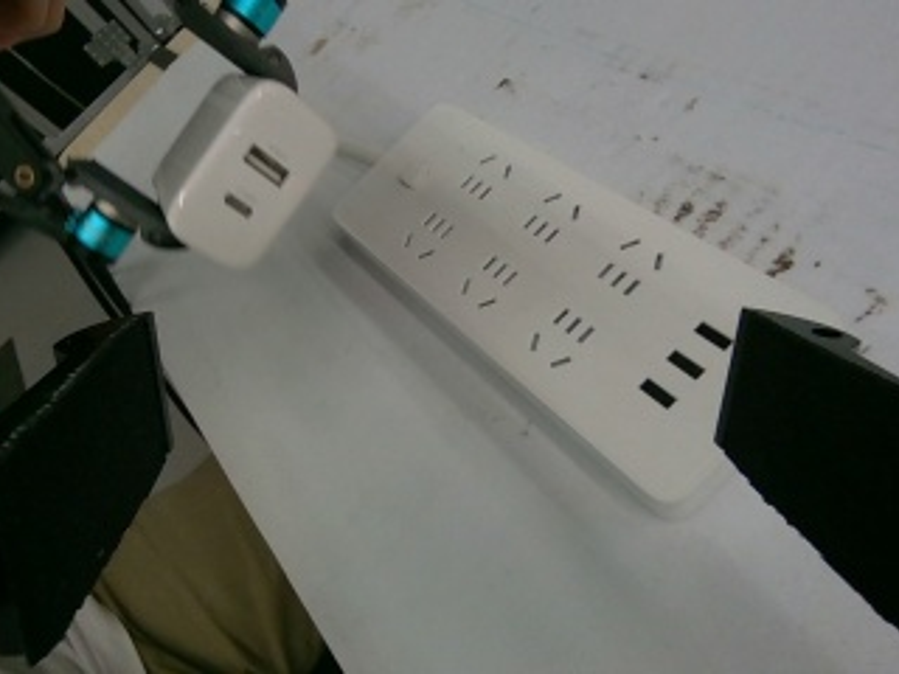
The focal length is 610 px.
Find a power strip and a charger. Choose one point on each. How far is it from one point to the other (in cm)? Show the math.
Power strip: at (591, 296), depth: about 23.8 cm
Charger: at (251, 150), depth: about 15.5 cm
Gap across the image: about 11.9 cm
Depth gap = 23.8 - 15.5 = 8.3 cm
Total distance = sqrt(gap across the image^2 + depth gap^2) = sqrt(11.9^2 + 8.3^2) = 14.5 cm
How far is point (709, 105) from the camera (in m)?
0.28
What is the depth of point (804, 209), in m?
0.24
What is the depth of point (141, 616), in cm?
44.4
